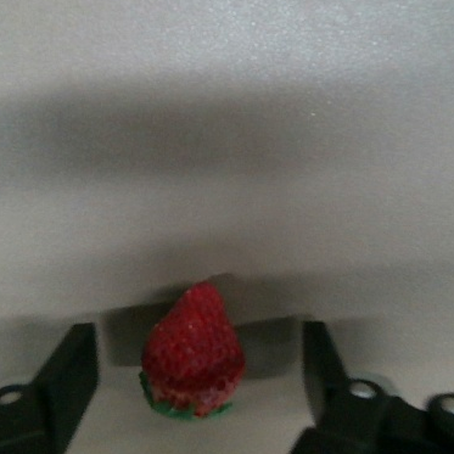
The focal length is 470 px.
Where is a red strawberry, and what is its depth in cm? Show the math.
Location: (194, 356)
Edges: (170, 311), (210, 412)
Apparent size = √((210 - 170)² + (412 - 311)²) = 109 px
Actual size ≈ 3.0 cm
Depth = focal length · actual size / apparent size = 470 · 3.0 / 109 = 12.9 cm
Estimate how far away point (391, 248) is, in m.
0.144
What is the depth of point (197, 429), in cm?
15.9
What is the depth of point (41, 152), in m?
0.140
